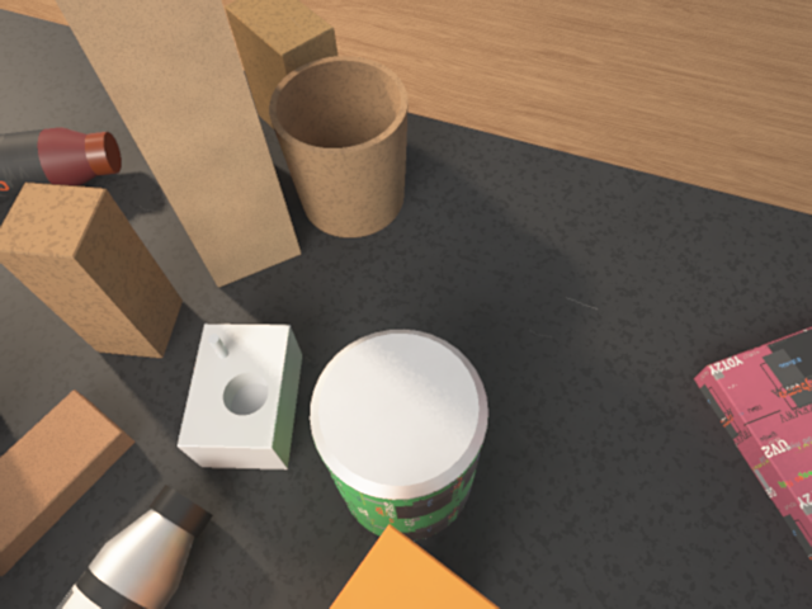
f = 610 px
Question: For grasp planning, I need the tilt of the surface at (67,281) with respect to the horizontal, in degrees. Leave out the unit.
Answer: 90

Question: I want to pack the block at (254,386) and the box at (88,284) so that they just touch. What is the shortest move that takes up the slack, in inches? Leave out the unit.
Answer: 1.5

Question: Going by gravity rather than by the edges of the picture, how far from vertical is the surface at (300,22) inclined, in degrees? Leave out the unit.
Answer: 90

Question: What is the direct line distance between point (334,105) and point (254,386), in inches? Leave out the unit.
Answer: 7.9

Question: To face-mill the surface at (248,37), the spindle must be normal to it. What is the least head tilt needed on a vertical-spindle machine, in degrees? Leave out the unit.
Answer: 89

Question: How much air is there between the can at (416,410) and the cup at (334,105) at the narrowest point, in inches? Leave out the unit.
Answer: 5.0

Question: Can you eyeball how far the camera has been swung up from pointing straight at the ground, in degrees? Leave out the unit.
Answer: 30

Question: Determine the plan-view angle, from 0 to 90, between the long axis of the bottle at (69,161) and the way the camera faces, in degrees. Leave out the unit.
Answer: 85

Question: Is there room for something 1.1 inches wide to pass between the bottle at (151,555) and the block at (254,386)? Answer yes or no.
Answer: No

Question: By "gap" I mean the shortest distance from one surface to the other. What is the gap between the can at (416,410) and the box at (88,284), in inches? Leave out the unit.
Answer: 5.3

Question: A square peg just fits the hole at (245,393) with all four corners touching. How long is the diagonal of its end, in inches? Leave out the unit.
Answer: 1.0

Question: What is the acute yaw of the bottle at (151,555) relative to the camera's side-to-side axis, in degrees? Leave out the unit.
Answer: 60

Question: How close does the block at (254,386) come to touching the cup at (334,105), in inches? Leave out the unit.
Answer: 3.6

